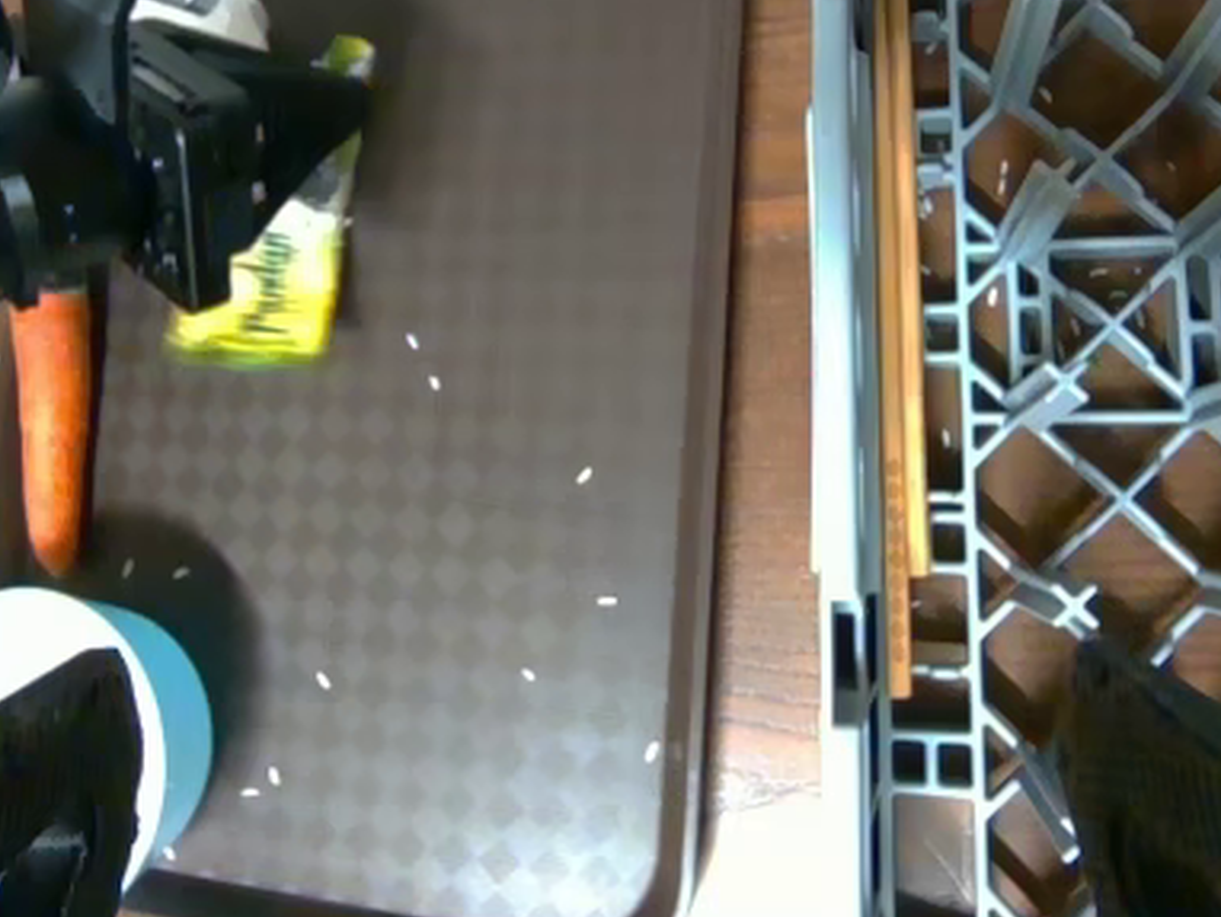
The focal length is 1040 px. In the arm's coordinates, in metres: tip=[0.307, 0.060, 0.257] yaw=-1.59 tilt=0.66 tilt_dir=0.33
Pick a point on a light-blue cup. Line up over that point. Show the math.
Light-blue cup: at (23, 627)
Spot straight below the gripper: (811, 603)
Gap right in the image: about -0.275 m
Gap up in the image: about -0.012 m
Image right, in the arm's axes = (cos(yaw), sin(yaw)) = (cos(-1.59), sin(-1.59)) = (-0.019, -1.000)
Image up, in the arm's axes = (-sin(yaw), cos(yaw)) = (1.000, -0.019)
Move = gap right * image right + gap up * image up = -0.275 * (-0.019, -1.000) + (-0.012) * (1.000, -0.019) = (-0.007, 0.275) m
New position = tip + move = (0.307, 0.060) + (-0.007, 0.275) = (0.300, 0.335) m
Length of the move = sqrt((-0.007)^2 + 0.275^2) = 0.275 m
Lined up before the move (within 0.02 m)? 0.275 >= 0.02, so no
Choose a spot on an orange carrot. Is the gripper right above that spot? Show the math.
Orange carrot: at (46, 388)
Spot straight below the gripper: (811, 603)
Gap right in the image: about -0.296 m
Gap up in the image: about 0.078 m
Image right, in the arm's axes = (cos(yaw), sin(yaw)) = (cos(-1.59), sin(-1.59)) = (-0.019, -1.000)
Image up, in the arm's axes = (-sin(yaw), cos(yaw)) = (1.000, -0.019)
Move = gap right * image right + gap up * image up = -0.296 * (-0.019, -1.000) + 0.078 * (1.000, -0.019) = (0.084, 0.295) m
New position = tip + move = (0.307, 0.060) + (0.084, 0.295) = (0.391, 0.355) m
Length of the move = sqrt(0.084^2 + 0.295^2) = 0.307 m
Lined up (within 0.02 m)? 0.307 >= 0.02, so no
